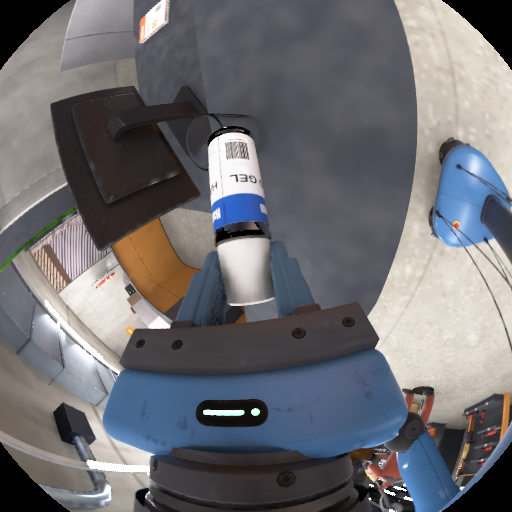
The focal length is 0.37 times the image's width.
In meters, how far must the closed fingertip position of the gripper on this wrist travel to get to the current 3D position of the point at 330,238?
0.187

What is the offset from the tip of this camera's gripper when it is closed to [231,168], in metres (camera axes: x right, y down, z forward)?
(-0.011, -0.068, -0.024)

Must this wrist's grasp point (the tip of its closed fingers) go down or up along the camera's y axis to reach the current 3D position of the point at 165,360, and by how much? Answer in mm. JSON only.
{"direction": "down", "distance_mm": 32}

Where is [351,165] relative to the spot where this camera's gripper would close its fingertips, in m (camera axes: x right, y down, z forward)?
(0.131, -0.121, 0.053)

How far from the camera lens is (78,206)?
0.896 ft

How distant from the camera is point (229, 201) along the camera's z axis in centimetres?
12.7

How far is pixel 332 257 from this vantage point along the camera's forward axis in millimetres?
305

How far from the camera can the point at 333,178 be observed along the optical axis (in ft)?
0.760

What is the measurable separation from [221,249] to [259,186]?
0.055 m

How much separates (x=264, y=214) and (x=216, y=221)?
35 mm

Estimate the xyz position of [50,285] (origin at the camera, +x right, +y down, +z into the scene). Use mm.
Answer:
(-5541, 795, 2927)

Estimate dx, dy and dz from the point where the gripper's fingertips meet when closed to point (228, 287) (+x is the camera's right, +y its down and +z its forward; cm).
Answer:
(-1.2, 1.8, -2.4)

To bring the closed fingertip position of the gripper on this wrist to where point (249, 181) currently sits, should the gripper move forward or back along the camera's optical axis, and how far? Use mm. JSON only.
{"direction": "back", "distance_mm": 22}

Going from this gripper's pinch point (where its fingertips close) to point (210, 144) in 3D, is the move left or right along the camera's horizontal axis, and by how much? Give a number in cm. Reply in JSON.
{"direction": "left", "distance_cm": 3.2}

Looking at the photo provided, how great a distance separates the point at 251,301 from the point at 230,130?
136 millimetres

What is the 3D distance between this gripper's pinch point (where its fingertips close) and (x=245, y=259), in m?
0.029

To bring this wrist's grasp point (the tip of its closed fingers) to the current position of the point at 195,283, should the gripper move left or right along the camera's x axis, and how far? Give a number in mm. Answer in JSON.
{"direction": "left", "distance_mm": 29}

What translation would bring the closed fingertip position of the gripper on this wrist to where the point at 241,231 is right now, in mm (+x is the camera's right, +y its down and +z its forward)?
(-2, -20, -30)

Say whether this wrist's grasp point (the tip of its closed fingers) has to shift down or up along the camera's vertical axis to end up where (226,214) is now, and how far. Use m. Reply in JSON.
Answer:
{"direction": "up", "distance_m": 0.032}

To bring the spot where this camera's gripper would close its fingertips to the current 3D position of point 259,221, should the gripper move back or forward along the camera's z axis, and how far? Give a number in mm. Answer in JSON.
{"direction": "back", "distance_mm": 23}
